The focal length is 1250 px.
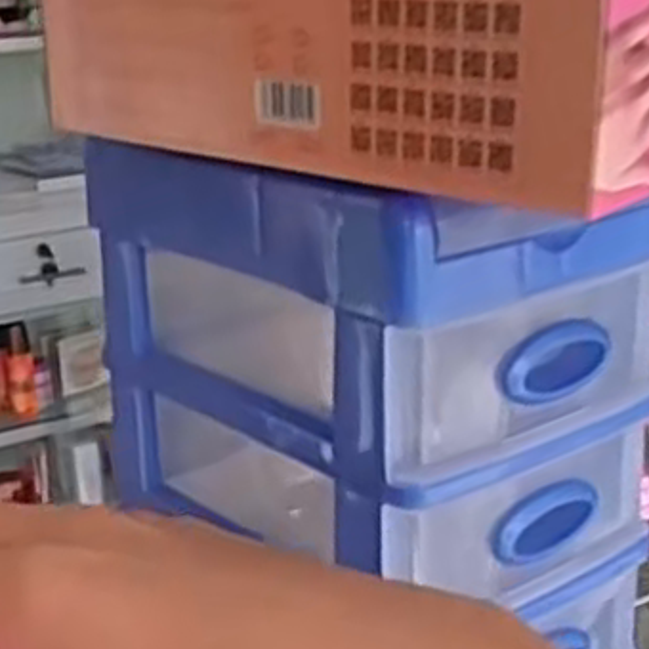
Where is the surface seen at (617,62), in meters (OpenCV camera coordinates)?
(0.069, -0.062, 0.305)

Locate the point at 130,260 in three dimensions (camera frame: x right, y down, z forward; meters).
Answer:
(-0.074, -0.024, 0.473)

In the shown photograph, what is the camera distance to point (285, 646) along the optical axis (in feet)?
0.800

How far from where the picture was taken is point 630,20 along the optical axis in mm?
305

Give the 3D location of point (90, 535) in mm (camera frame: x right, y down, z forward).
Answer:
(-50, 45, 264)

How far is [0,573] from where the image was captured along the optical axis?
248mm

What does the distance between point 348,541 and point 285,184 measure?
0.114 m

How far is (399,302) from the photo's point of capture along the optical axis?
0.365 metres

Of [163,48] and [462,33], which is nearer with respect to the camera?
[462,33]

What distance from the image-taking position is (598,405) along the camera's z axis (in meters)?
0.435

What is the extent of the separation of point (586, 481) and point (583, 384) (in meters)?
0.039

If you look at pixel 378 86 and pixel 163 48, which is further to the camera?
pixel 163 48

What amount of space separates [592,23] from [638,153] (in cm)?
3.9

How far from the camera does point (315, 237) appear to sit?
1.264 ft

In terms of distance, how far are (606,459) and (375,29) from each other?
0.187 m

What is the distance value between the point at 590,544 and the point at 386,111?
190mm

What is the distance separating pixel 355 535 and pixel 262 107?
136 mm

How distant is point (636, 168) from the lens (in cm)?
32.3

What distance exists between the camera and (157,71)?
391mm

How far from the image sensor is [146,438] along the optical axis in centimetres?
48.6
